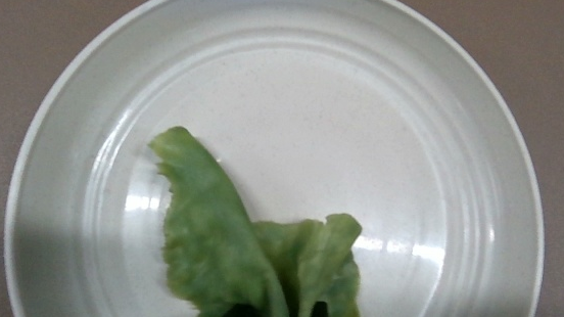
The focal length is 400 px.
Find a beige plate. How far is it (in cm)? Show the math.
Location: (462, 121)
Edge pixels: (16, 162), (540, 198)
Size in pixels = √((540 − 16)² + (198 − 162)²) = 525 px
Real size ≈ 21.0 cm
Depth = focal length × real size ÷ size in pixels = 400 × 21.0 ÷ 525 = 16.0 cm
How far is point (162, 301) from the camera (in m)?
0.148
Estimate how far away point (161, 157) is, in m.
0.151
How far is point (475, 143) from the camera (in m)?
0.176
